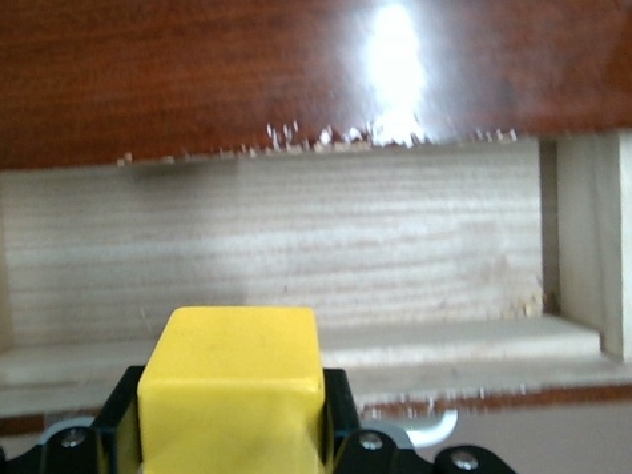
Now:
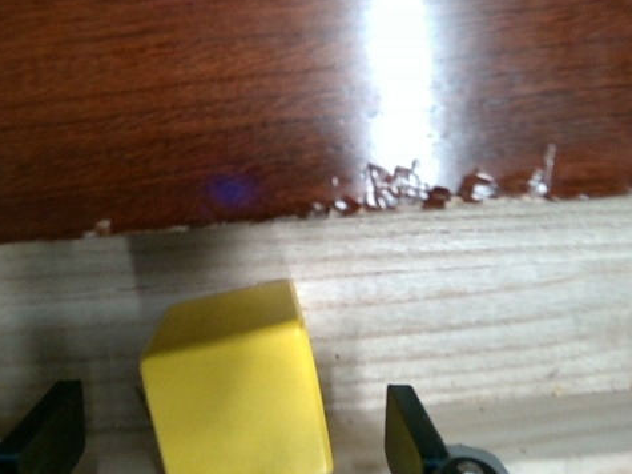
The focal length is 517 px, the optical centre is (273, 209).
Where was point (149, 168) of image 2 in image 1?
[154, 126]
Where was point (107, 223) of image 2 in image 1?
[130, 155]
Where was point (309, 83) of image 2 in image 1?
[239, 81]
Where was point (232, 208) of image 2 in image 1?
[197, 147]
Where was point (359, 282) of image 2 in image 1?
[301, 234]
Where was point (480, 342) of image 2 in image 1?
[388, 279]
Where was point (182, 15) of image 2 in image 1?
[173, 46]
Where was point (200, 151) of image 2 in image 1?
[181, 117]
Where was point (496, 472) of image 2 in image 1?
on the gripper
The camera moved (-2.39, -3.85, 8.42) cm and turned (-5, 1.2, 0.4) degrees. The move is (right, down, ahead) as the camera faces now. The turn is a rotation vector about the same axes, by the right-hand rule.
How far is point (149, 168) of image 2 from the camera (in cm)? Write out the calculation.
In image 1: (154, 126)
Lens distortion: small
With the camera's turn undone = (154, 126) rotated by (5, -1.2, -0.4) degrees = (140, 79)
Parallax in y = 79 - 168 = -89 px
Pixels from centre = 79 - 209 = -130 px
Depth = (focal length * move down - pixels from centre * move ahead) / parallax = (517 * (-3.85) - (-130) * 8.42) / (-89) = (-1990.45 - (-1094.6)) / (-89) = -895.85 / (-89) = 10.1 cm
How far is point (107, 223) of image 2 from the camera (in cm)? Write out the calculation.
In image 1: (130, 155)
Lens distortion: small
With the camera's turn undone = (130, 155) rotated by (5, -1.2, -0.4) degrees = (116, 109)
Parallax in y = 109 - 223 = -114 px
Pixels from centre = 109 - 209 = -100 px
Depth = (focal length * move down - pixels from centre * move ahead) / parallax = (517 * (-3.85) - (-100) * 8.42) / (-114) = (-1990.45 - (-842)) / (-114) = -1148.45 / (-114) = 10.1 cm
